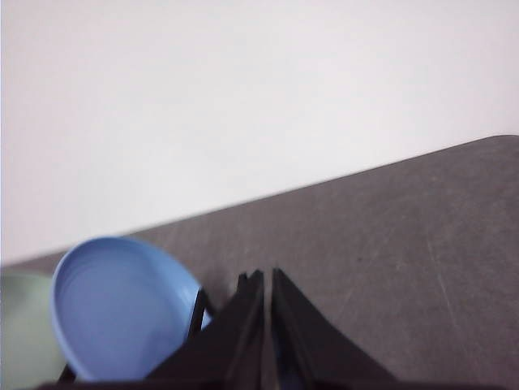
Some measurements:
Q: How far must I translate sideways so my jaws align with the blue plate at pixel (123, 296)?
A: The left-right offset of the blue plate at pixel (123, 296) with respect to the end effector is 151 mm to the left.
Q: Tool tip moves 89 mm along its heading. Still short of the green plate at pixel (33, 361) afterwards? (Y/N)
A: Y
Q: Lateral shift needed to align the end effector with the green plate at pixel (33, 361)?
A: Lining my fingers up with the green plate at pixel (33, 361) takes a sideways move of 259 mm to the left.
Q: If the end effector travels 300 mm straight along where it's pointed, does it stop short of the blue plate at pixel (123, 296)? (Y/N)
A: N
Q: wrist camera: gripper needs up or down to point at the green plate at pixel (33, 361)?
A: Judging by the wrist camera, the tool tip reaches alignment with the green plate at pixel (33, 361) by moving down.
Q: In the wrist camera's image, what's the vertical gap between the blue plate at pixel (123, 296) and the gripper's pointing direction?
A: In tool coordinates, the vertical delta from the gripper's pointing axis to the blue plate at pixel (123, 296) is 170 mm down.
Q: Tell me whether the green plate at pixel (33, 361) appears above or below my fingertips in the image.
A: The green plate at pixel (33, 361) appears below the fingertips in the image.
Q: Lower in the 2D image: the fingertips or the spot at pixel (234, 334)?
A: The spot at pixel (234, 334) is lower in the 2D image.
